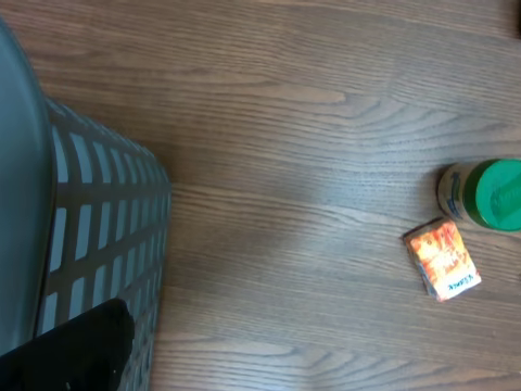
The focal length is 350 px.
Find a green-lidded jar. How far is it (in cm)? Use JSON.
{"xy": [492, 190], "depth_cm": 30.9}
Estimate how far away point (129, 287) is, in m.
0.243
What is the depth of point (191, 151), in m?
0.375
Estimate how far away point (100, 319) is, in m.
0.084
